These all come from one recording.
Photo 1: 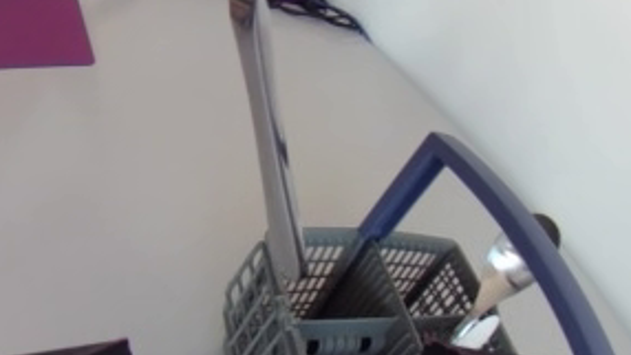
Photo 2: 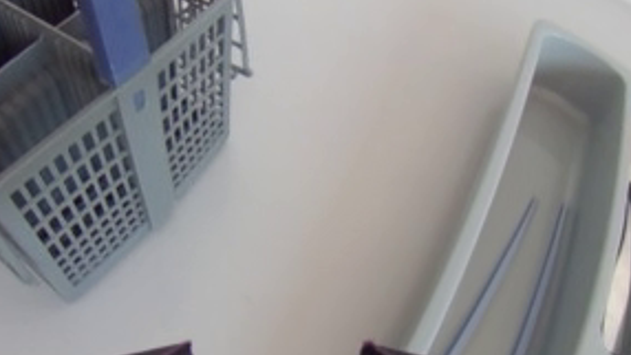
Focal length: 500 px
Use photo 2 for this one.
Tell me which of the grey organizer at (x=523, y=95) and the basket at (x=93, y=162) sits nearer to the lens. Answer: The basket is nearer the lens.
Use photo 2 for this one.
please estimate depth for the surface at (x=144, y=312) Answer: The surface at (x=144, y=312) sits about 0.246 m away.
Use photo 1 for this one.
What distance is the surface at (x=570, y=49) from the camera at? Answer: The camera is 0.660 m from the surface at (x=570, y=49).
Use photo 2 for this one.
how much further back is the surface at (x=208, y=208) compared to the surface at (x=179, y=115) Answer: Roughly 0.054 m.
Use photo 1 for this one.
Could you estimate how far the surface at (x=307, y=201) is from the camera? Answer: It's 0.522 m away.
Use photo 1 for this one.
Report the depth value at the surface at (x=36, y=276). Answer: Close to 0.330 m.
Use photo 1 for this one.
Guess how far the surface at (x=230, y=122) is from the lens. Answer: Close to 0.583 m.
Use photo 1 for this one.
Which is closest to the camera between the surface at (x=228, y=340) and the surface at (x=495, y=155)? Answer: The surface at (x=228, y=340), I think.
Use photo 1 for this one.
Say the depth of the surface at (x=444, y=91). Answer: 0.864 m or so.
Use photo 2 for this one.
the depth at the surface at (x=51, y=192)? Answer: It's roughly 0.179 m from the lens.
